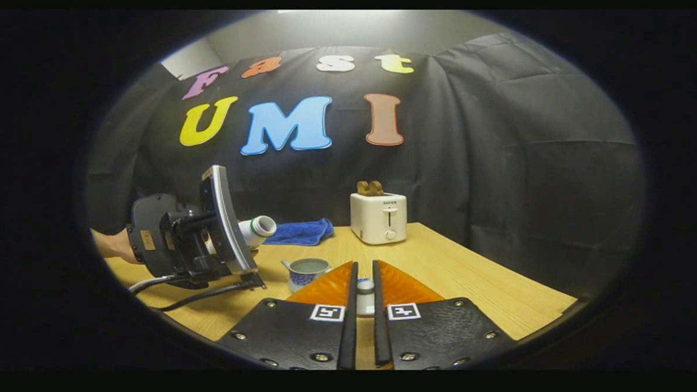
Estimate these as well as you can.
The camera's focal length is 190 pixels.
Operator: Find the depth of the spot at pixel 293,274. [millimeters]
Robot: Maybe 237 mm.
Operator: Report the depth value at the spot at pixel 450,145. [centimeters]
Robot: It's roughly 61.2 cm from the lens.
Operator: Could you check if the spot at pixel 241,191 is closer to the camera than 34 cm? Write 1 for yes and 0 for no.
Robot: 0
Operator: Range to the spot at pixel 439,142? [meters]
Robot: Its depth is about 0.649 m.
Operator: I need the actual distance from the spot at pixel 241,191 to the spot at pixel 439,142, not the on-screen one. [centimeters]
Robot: It's about 82.2 cm.
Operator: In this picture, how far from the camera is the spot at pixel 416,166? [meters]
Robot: Roughly 0.709 m from the viewpoint.
